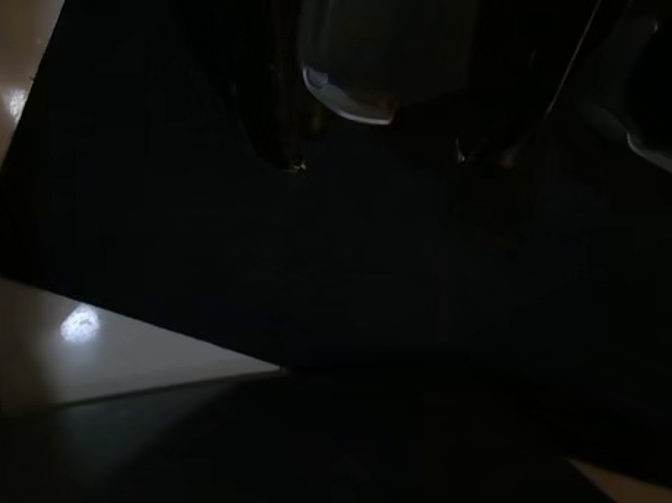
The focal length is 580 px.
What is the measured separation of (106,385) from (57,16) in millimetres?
398

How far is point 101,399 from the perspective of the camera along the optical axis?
0.66 metres

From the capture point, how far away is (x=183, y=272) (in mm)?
650

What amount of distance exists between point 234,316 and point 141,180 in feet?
0.59

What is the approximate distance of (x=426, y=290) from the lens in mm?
690

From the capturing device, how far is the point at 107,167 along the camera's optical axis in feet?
2.07

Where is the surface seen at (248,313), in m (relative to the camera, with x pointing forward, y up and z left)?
(0.660, -0.070, 0.099)

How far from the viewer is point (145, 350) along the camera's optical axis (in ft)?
2.18

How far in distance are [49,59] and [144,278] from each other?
0.25 metres

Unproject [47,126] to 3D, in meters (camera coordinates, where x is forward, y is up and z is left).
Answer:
(0.614, 0.132, 0.306)

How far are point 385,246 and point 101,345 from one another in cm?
33.7

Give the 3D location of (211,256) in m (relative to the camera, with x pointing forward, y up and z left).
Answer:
(0.658, -0.006, 0.140)

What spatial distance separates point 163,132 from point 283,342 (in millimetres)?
268

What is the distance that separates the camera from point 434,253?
0.68 m

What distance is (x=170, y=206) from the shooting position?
0.65m

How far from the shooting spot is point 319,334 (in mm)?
671

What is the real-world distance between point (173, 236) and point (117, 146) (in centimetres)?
11.3

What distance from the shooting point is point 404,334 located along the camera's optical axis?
0.69m
